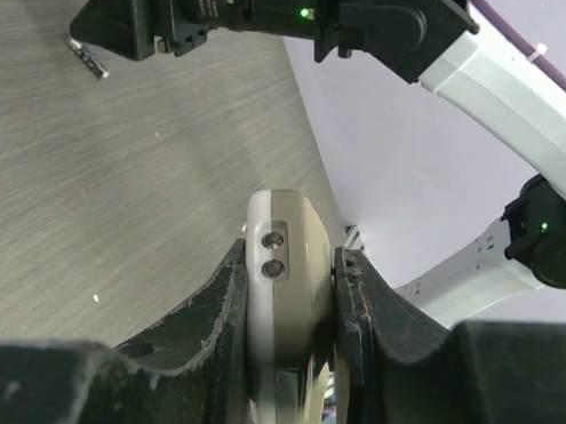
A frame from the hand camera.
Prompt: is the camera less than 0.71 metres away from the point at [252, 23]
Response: yes

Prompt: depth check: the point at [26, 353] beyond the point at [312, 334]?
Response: no

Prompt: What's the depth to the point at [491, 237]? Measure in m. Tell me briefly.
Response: About 0.465 metres from the camera.

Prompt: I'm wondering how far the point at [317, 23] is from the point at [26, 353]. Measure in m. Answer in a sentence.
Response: They're about 0.321 metres apart.

